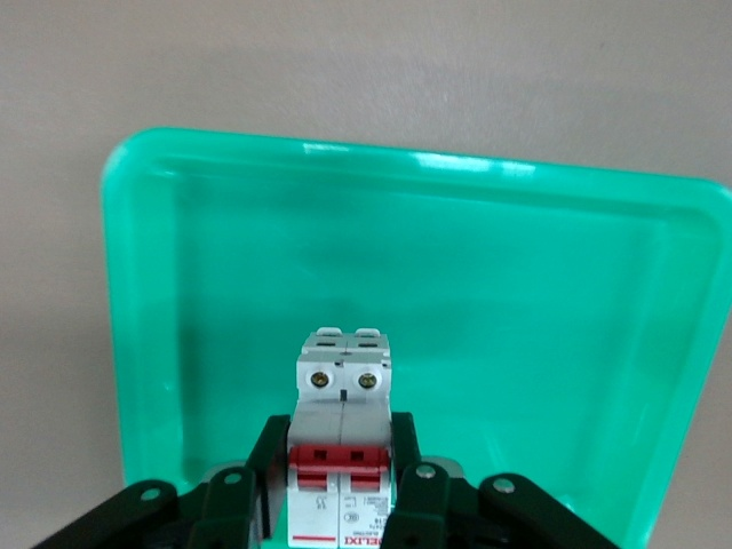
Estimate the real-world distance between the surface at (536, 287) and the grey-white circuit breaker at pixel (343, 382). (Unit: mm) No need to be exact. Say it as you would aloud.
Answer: one hundred forty-eight millimetres
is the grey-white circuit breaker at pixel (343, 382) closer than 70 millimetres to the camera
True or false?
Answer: false
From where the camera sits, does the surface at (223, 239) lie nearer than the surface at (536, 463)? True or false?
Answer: true
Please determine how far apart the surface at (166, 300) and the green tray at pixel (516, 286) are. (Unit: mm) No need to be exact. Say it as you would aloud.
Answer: two hundred five millimetres
